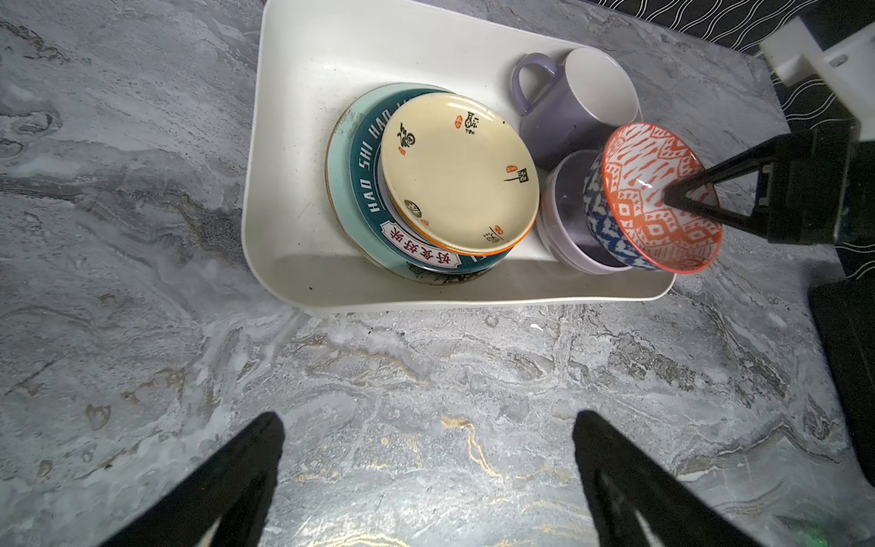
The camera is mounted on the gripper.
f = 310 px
Q: which direction should the gripper slide sideways so it gets farther from the lavender bowl at (568, 213)?
A: Left.
Q: Quick one: left or right to line the gripper up with the orange bowl at (640, 223)?
A: Right.
Q: Does forward motion of 400 millimeters put the gripper's fingertips on the near side of the point level with the orange bowl at (640, 223)? Answer yes or no.
A: No.
